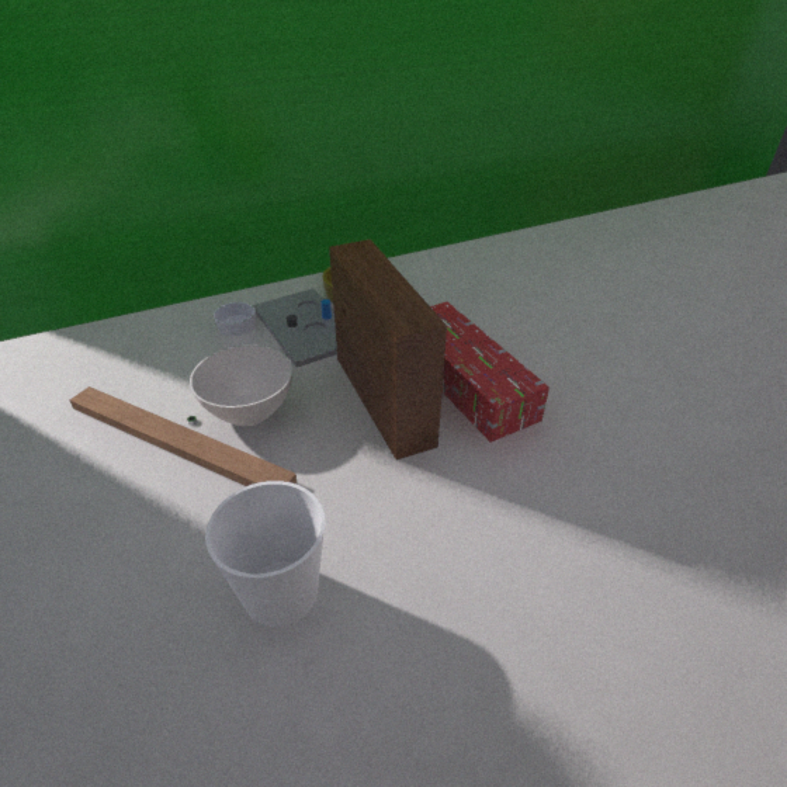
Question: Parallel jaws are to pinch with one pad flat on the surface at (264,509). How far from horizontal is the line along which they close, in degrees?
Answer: 9°

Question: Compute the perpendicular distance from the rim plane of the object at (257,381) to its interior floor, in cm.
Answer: 5.0 cm

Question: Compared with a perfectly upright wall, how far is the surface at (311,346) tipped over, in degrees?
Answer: 90°

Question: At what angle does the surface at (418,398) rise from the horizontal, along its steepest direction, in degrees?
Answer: 90°

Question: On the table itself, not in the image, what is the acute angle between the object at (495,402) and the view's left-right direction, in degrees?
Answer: 61°

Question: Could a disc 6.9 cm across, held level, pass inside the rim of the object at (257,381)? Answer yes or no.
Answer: yes

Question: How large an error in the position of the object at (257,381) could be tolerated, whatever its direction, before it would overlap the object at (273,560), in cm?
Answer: 14.3 cm

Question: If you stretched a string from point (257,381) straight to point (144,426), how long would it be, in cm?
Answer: 13.1 cm

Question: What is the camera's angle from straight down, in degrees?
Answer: 50°

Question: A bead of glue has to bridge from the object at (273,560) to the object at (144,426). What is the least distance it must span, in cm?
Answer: 6.5 cm

